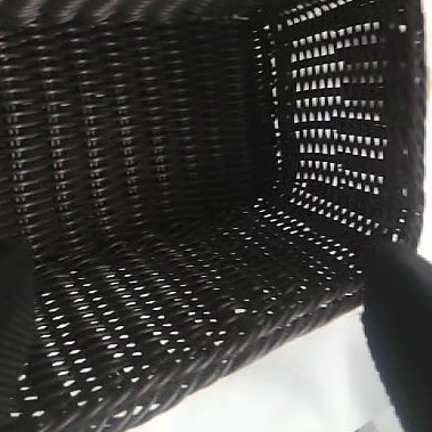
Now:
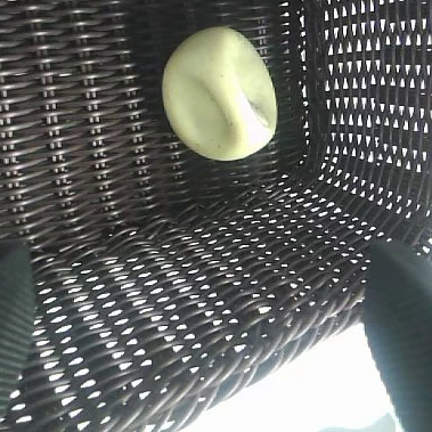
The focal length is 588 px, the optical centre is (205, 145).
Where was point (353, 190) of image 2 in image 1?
[320, 211]
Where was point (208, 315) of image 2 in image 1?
[190, 314]
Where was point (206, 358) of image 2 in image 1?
[189, 351]
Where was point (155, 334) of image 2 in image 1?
[144, 329]
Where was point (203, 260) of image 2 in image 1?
[186, 269]
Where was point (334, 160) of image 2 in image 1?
[303, 184]
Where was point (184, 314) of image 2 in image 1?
[169, 313]
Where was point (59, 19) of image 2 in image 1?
[63, 58]
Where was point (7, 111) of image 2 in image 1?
[17, 134]
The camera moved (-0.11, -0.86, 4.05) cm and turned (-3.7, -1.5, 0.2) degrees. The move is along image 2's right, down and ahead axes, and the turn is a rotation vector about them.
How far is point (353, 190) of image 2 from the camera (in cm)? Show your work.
Same point in image 1: (320, 211)
Lens distortion: small
Without the rotation = (320, 211) rotated by (3.7, 1.5, -0.2) degrees = (336, 173)
Shift in x = 336 - 353 = -17 px
Pixels from centre = 336 - 205 = 131 px
Depth = (focal length × move right - pixels from centre × move ahead) / shift = (588 × (-0.11) - 131 × 4.05) / (-17) = (-64.68 - 530.55) / (-17) = -595.23 / (-17) = 35.0 cm
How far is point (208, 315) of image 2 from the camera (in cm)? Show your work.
Same point in image 1: (190, 314)
Lens distortion: small
Without the rotation = (190, 314) rotated by (3.7, 1.5, -0.2) degrees = (206, 274)
Shift in y = 274 - 315 = -41 px
Pixels from centre = 274 - 145 = 129 px
Depth = (focal length × move down - pixels from centre × move ahead) / shift = (588 × (-0.86) - 129 × 4.05) / (-41) = (-505.68 - 522.45) / (-41) = -1028.13 / (-41) = 25.1 cm
